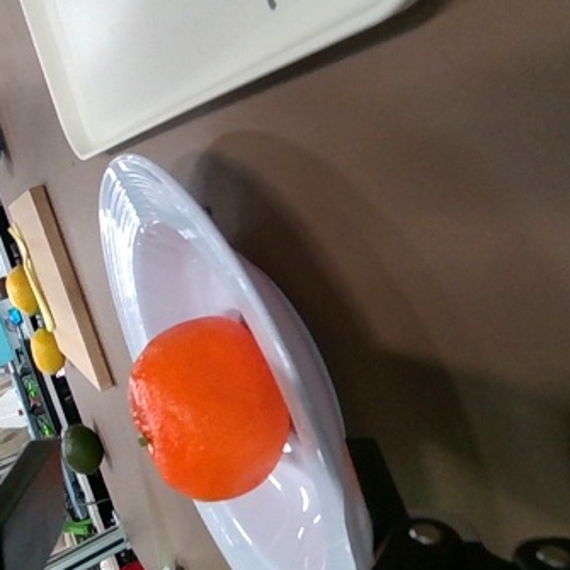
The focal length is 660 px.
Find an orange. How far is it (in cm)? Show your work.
Pixel: (205, 399)
Endpoints: (171, 329), (247, 491)
Size in pixels = √((247 − 171)² + (491 − 329)²) = 179 px
Physical size ≈ 6.8 cm
Distance from the camera = focal length × physical size / size in pixels = 660 × 6.8 / 179 = 25.1 cm
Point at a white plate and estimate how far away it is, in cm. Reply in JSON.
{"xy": [296, 538], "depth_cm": 27.1}
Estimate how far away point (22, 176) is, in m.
0.846
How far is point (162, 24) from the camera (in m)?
0.267
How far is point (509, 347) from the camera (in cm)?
15.3
